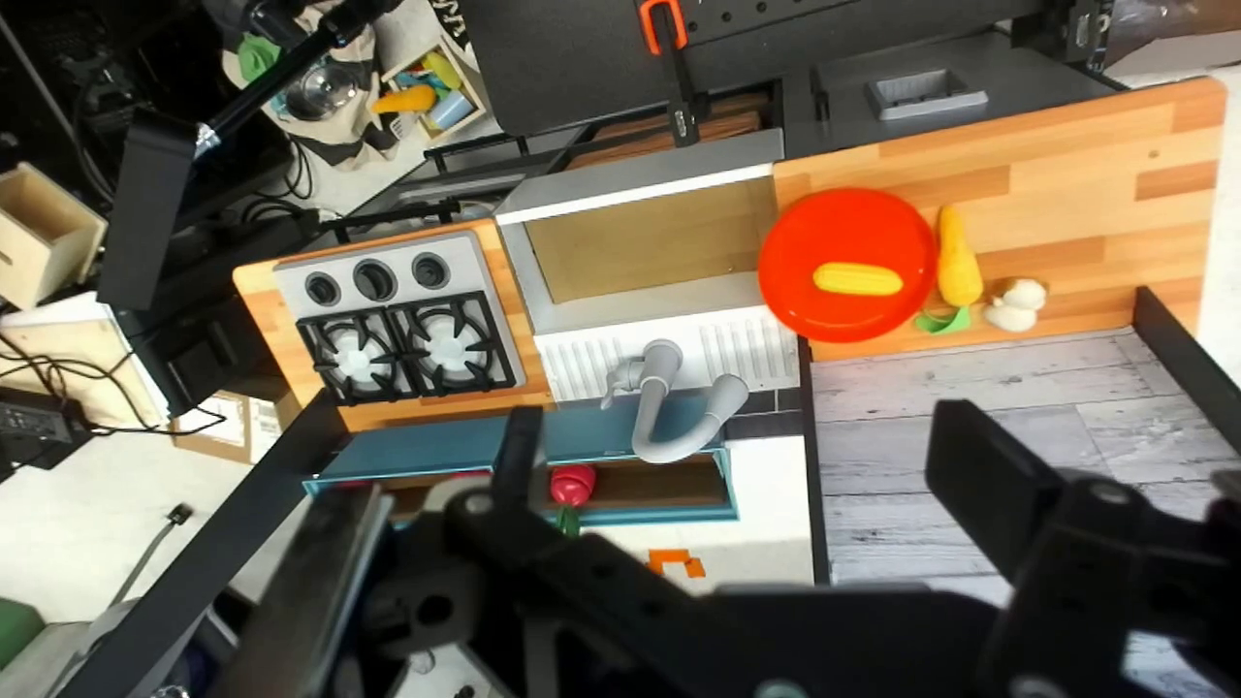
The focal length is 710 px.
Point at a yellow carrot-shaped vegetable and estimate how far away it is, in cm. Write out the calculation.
Location: (958, 263)
Edges: (941, 208), (966, 305)
Span in the image = √((966 − 941)² + (305 − 208)²) = 100 px
True span ≈ 10.6 cm
Depth = focal length × true span ÷ span in the image = 710 × 10.6 ÷ 100 = 75.3 cm
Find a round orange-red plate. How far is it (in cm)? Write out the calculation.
Location: (855, 226)
Edges: (759, 266), (935, 266)
Span in the image = 935 − 759 = 176 px
True span ≈ 18.5 cm
Depth = focal length × true span ÷ span in the image = 710 × 18.5 ÷ 176 = 74.6 cm
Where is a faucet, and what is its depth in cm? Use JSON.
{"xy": [644, 374], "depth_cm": 89.8}
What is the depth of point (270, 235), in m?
1.522
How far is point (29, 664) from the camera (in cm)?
222.9
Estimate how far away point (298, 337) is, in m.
1.039
